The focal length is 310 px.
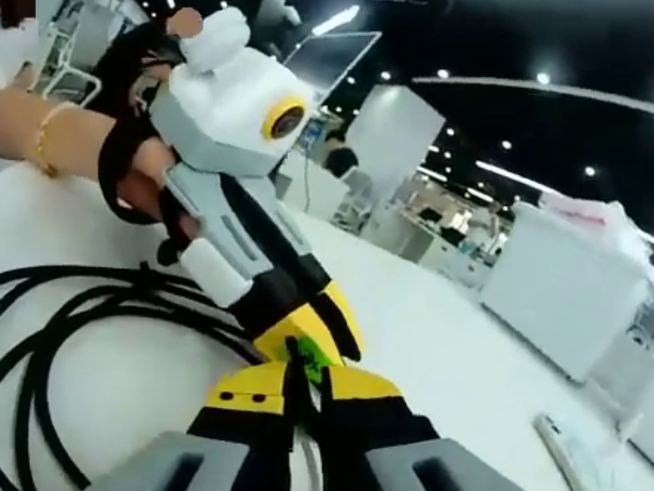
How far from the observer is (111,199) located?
0.532 feet

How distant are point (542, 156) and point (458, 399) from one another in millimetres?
5191

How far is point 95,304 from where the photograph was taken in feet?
0.416

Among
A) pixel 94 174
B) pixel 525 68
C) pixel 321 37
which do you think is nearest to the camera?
pixel 94 174

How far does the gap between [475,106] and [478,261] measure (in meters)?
2.791

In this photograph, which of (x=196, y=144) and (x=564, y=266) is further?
(x=564, y=266)

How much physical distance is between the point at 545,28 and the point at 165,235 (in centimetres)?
330.6

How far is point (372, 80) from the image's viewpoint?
505.0cm

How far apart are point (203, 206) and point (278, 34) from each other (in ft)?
5.681

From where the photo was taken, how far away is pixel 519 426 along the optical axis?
221 mm

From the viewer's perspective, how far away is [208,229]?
0.433ft

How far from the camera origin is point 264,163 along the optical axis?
0.184 metres

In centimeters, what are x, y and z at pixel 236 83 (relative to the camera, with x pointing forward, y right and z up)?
(13.3, -4.4, 7.8)

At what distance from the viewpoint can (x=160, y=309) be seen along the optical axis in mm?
158

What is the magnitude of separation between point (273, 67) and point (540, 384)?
528mm

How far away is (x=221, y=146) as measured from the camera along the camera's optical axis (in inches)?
5.46

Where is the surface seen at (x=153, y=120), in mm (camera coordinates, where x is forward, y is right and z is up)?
(139, -93, 65)

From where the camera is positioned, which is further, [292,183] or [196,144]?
[292,183]

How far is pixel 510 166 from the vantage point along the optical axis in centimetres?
475.2

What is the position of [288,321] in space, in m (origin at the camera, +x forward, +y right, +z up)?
(0.138, -0.017, -0.034)

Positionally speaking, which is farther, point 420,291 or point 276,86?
point 420,291

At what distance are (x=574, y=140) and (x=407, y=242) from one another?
2.756 meters

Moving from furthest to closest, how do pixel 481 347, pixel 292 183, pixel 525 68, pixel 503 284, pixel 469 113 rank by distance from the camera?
pixel 469 113 > pixel 525 68 > pixel 292 183 > pixel 503 284 > pixel 481 347
